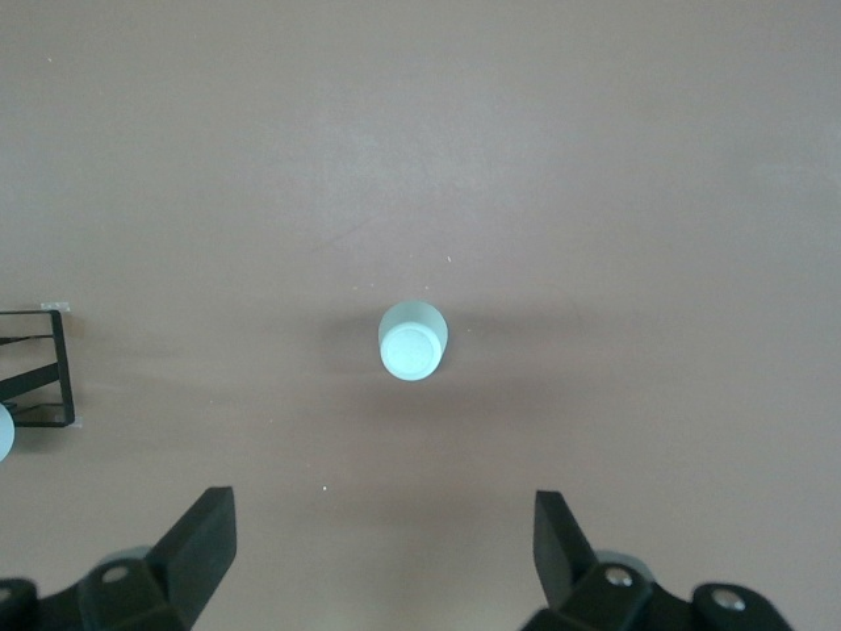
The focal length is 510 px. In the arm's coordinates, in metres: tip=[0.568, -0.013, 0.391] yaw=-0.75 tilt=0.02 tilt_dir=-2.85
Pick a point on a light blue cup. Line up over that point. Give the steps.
Light blue cup: pixel (413, 327)
Going straight down, the gripper lands at: (412, 336)
Offset right in the picture: about 0.000 m
Offset up in the picture: about 0.008 m
Picture right, in the arm's axes = (cos(yaw), sin(yaw)) = (cos(-0.75), sin(-0.75)) = (0.732, -0.682)
Picture up, in the arm's axes = (-sin(yaw), cos(yaw)) = (0.682, 0.732)
Move = offset right * picture right + offset up * picture up = 0.000 * (0.732, -0.682) + 0.008 * (0.682, 0.732) = (0.005, 0.006) m
New position = tip + move = (0.568, -0.013) + (0.005, 0.006) = (0.573, -0.007) m
Distance to move = sqrt(0.005^2 + 0.006^2) = 0.008 m
Lined up before moving (within 0.02 m)? 0.008 < 0.02, so yes
